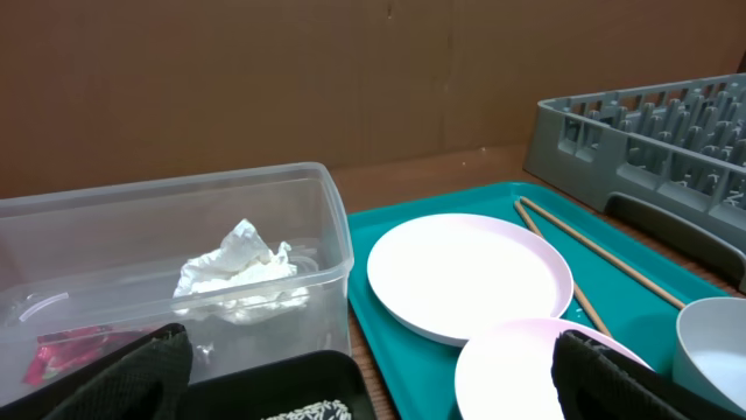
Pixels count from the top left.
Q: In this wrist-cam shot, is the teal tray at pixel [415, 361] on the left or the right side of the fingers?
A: Right
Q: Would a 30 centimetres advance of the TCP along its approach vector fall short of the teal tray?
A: No
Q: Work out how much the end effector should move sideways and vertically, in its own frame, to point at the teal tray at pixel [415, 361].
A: Right 3.2 centimetres, then down 15.8 centimetres
